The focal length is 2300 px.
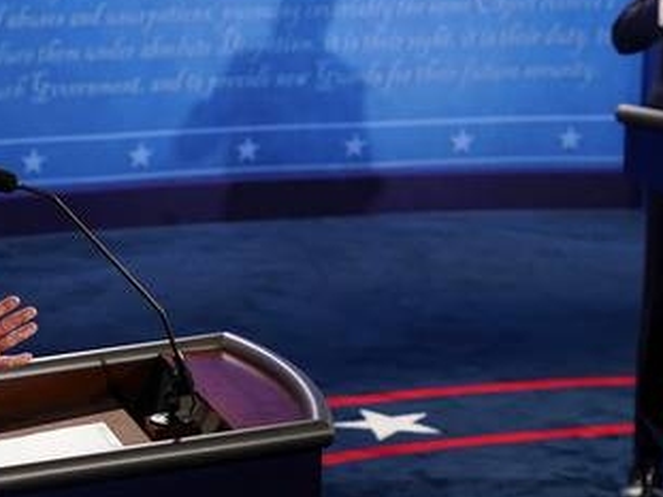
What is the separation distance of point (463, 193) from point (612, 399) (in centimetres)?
289

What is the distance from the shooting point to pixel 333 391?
709 cm

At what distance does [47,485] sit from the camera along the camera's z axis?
10.4 ft

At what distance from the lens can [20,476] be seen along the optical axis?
3.15 meters

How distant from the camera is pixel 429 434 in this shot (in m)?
6.69

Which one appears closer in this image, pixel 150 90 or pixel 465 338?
pixel 465 338

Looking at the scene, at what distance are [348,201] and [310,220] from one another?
0.68 feet

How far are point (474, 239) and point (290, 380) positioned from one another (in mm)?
5796

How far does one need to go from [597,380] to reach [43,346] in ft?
5.90

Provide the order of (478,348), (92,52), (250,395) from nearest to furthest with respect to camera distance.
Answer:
(250,395) < (478,348) < (92,52)

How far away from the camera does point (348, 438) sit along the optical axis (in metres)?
6.64

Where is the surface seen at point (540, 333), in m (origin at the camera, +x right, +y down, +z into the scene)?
(0.72, 0.29, 7.92)

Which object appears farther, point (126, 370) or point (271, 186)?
point (271, 186)

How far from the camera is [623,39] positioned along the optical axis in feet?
19.2

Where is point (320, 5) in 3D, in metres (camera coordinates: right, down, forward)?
(-0.04, -1.02, 9.62)

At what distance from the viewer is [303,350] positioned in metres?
7.58

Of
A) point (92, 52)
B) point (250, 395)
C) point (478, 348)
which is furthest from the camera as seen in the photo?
point (92, 52)

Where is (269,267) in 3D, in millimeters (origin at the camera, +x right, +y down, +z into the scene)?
(-236, 73, 8779)

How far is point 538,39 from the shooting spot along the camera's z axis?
992 cm

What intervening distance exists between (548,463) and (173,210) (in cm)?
339

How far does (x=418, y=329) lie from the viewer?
793 cm

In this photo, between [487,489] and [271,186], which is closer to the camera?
[487,489]

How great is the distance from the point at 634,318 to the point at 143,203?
2271 mm
